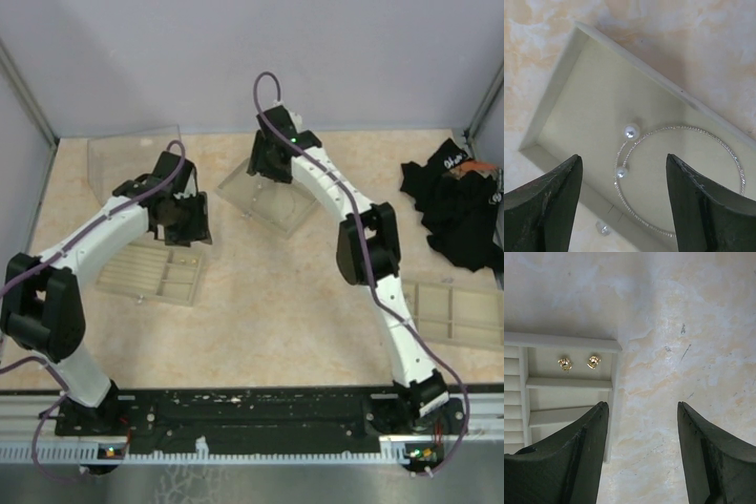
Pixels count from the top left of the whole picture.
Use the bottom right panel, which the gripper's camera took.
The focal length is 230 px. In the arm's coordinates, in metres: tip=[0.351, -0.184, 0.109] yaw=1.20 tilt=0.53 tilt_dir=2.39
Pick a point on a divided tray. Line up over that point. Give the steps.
Divided tray: pixel (568, 346)
Going straight down, the gripper lands at: (623, 363)
Offset right in the image ≈ -0.049 m
Offset up in the image ≈ 0.027 m
Image right, in the arm's axes = (cos(yaw), sin(yaw)) = (cos(1.20), sin(1.20)) = (0.362, 0.932)
Image up, in the arm's axes = (-sin(yaw), cos(yaw)) = (-0.932, 0.362)
Move = offset right × image right + offset up × image up = -0.049 × (0.362, 0.932) + 0.027 × (-0.932, 0.362) = (-0.043, -0.036) m
Target = tip + move = (0.351, -0.184) + (-0.043, -0.036) = (0.308, -0.220) m
Length of the move = √((-0.043)² + (-0.036)²) = 0.056 m
Lined up to begin with (within 0.02 m)? 0.056 ≥ 0.02, so no
